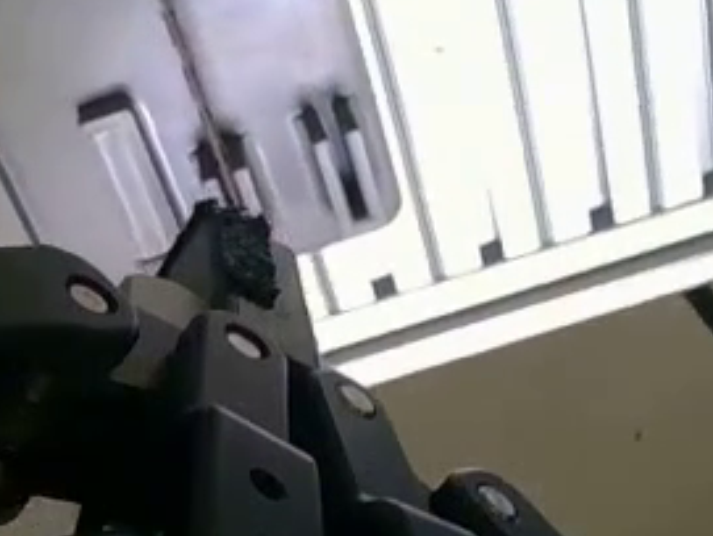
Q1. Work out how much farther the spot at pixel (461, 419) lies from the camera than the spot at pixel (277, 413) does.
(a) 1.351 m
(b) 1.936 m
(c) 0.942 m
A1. (a) 1.351 m

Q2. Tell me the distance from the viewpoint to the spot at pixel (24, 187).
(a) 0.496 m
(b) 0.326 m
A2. (b) 0.326 m

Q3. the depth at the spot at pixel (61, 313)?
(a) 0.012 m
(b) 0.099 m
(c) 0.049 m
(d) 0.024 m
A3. (b) 0.099 m

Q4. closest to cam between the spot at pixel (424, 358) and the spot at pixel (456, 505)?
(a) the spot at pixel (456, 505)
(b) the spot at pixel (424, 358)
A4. (a) the spot at pixel (456, 505)

